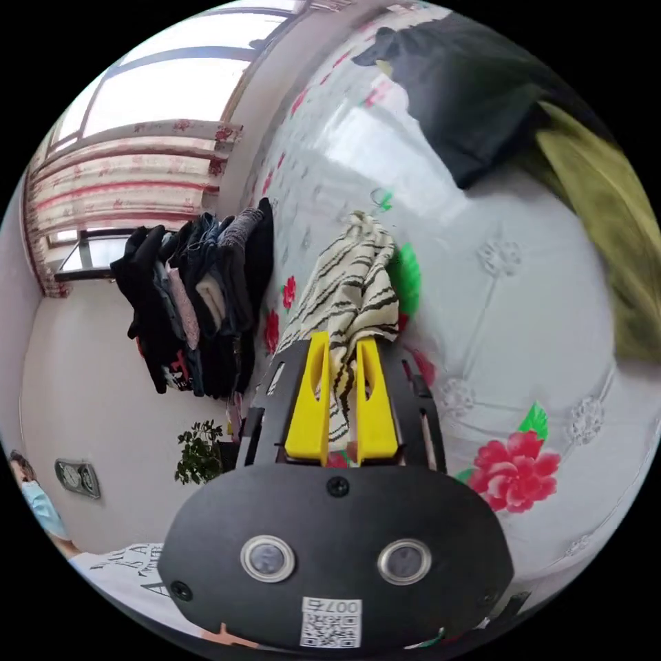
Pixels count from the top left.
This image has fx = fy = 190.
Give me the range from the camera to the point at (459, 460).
roughly 11.9 cm
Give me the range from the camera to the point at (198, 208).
roughly 102.6 cm
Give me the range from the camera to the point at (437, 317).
roughly 14.7 cm
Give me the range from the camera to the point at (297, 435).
roughly 6.4 cm
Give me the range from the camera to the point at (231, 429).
roughly 113.6 cm
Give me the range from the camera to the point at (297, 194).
roughly 41.3 cm
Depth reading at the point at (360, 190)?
roughly 22.3 cm
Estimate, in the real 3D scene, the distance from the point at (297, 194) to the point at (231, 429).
roughly 136.6 cm
